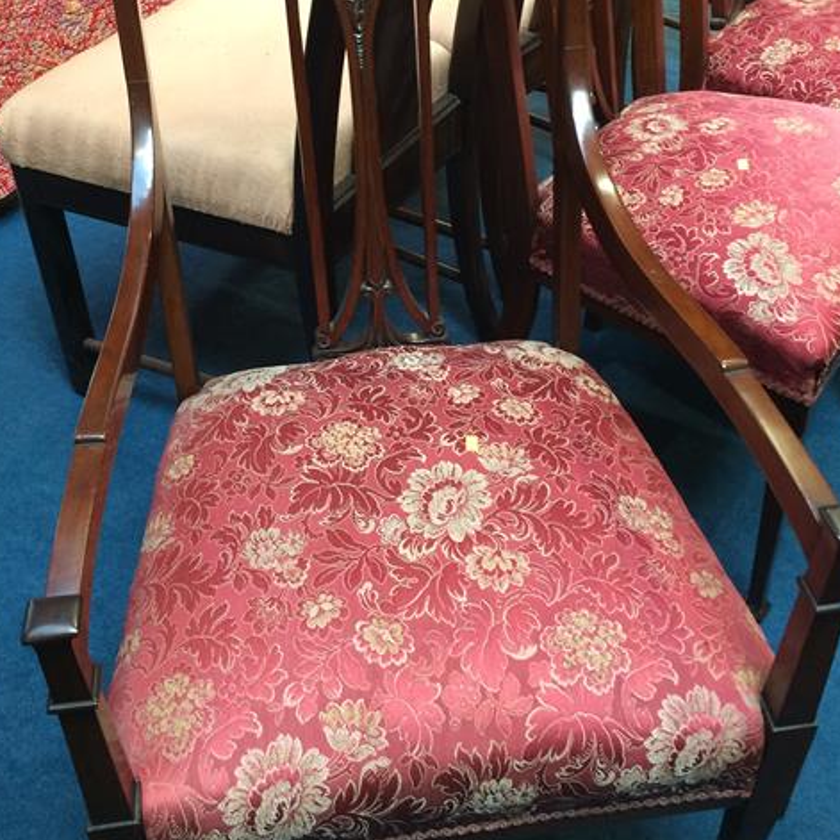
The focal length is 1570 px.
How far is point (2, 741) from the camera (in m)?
1.689
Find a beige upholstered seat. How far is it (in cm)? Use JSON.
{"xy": [193, 106], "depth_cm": 185.3}
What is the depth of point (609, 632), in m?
1.255
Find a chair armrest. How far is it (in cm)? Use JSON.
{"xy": [696, 332], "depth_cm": 134.7}
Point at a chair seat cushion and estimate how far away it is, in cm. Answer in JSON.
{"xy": [420, 610], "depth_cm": 126.7}
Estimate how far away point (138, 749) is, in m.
1.204
